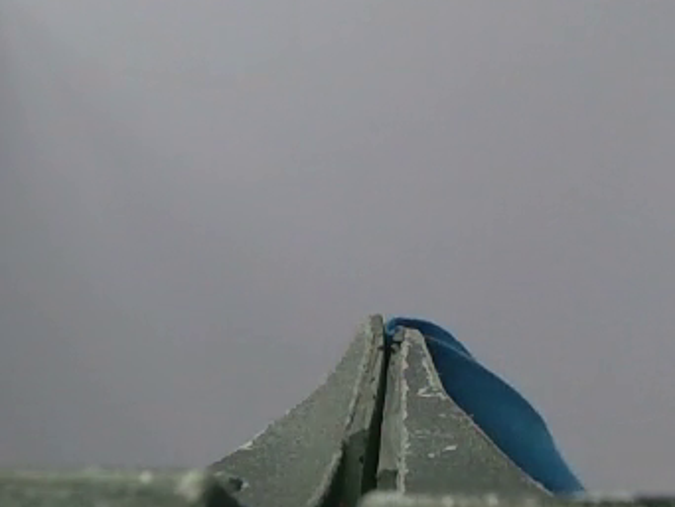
- Looking at this photo, what's the depth of point (x=79, y=356), in centimetres?
- 69.3 cm
- Determine whether point (x=656, y=340) is positioned at a distance of less than 30 cm from the camera. (yes/no)
- no
- Farther one, point (x=387, y=399) or point (x=439, y=225)?
- point (x=439, y=225)
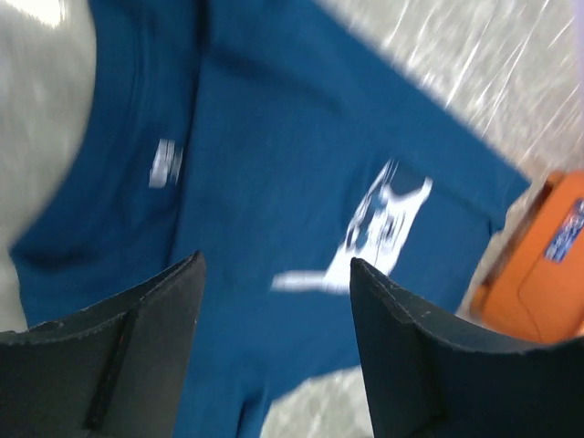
- Looking at this photo, what's the depth of point (x=150, y=119), in centimetres?
- 20.0 cm
- Determine whether point (x=248, y=162) is positioned at a distance of less than 39 cm from the camera. (yes/no)
- yes
- Farther one, point (x=103, y=379) or point (x=115, y=236)?
- point (x=115, y=236)
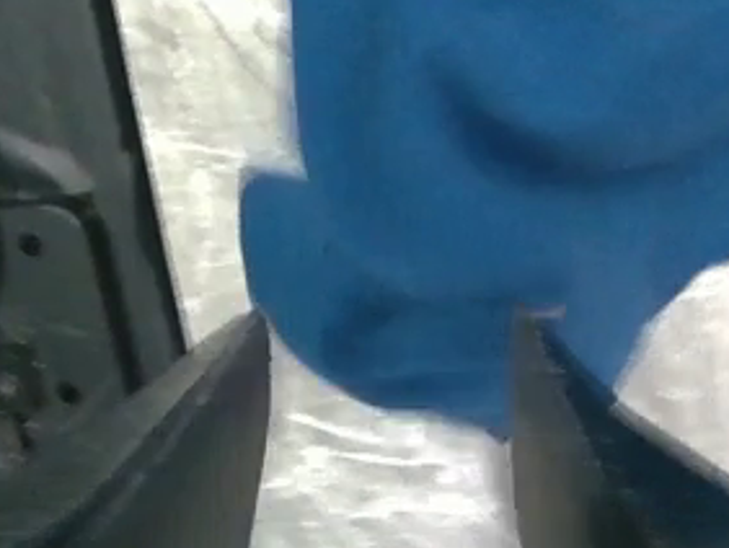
- Looking at this photo, what's the depth of point (x=502, y=174), in centimetres?
- 21.2 cm
- Determine whether point (x=407, y=9) is positioned at a distance of less than 10 cm from the camera. (yes/no)
- no
- Farther one, point (x=510, y=24) or point (x=65, y=47)?
- point (x=65, y=47)
